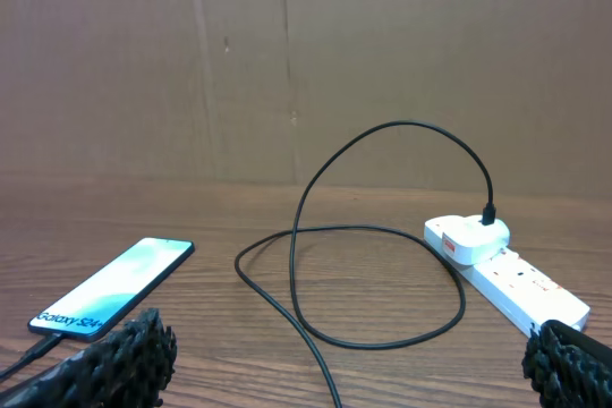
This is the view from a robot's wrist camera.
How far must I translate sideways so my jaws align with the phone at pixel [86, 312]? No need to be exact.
10 inches left
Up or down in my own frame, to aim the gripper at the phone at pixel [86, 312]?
down
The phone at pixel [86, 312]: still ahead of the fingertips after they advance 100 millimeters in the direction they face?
yes
